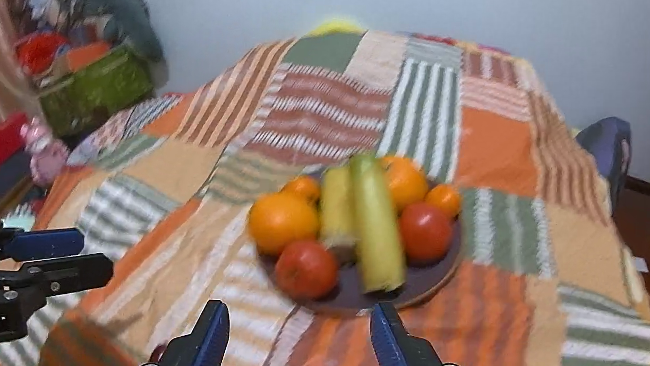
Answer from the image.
Does the taller long fruit at (379,240) surpass 1 centimeter in width? True or false?
true
How far is the small orange at (281,219) from where the picture was taken in centimetres? Just the number.
26.8
